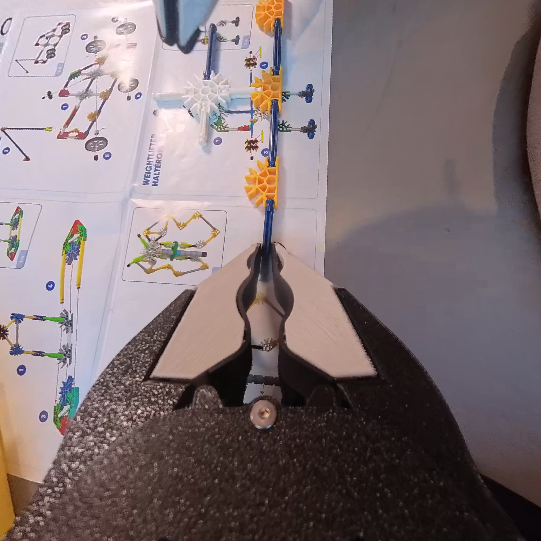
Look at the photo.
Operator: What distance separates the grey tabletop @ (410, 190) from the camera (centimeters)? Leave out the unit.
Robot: 15.3
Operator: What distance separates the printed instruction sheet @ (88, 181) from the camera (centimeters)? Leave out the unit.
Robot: 17.6
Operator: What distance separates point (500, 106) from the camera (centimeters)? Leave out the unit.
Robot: 15.6
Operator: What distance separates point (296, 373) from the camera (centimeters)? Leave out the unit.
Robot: 7.2
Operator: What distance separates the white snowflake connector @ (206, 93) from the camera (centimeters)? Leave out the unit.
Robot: 18.1
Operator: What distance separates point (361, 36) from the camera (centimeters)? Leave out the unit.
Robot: 17.7
